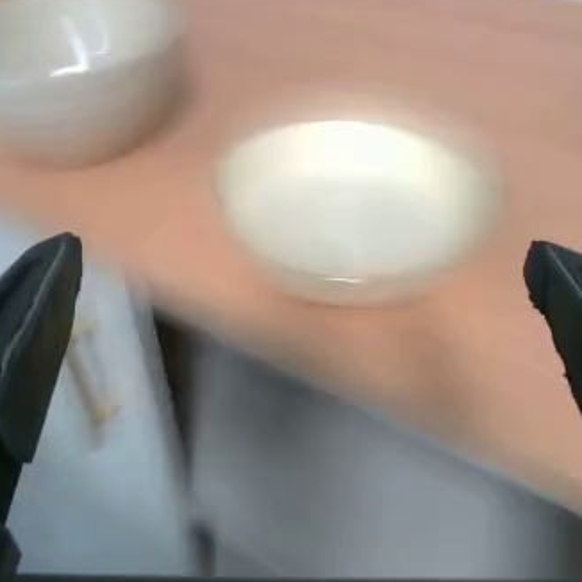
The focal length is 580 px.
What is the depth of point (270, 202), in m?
0.284
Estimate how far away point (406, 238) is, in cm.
25.9
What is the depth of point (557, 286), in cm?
11.0
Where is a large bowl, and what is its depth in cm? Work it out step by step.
Pixel: (361, 200)
Edges: (224, 213), (493, 213)
Apparent size = 493 - 224 = 269 px
Physical size ≈ 12.6 cm
Depth = focal length * physical size / apparent size = 580 * 12.6 / 269 = 27.2 cm
